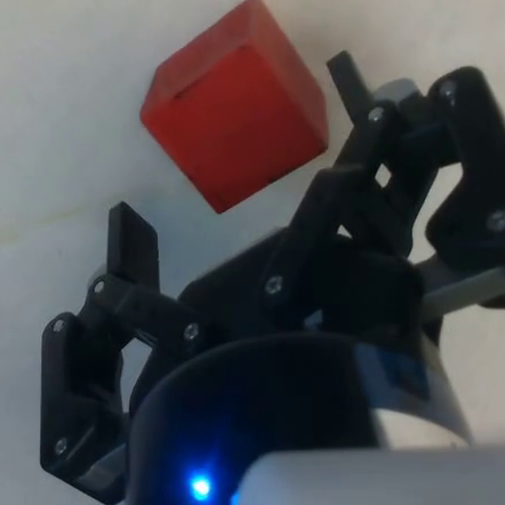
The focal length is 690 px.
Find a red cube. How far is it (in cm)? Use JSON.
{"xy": [233, 107], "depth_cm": 23.6}
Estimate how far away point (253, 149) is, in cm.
24.3
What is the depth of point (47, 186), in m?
0.33
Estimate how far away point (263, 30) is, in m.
0.24
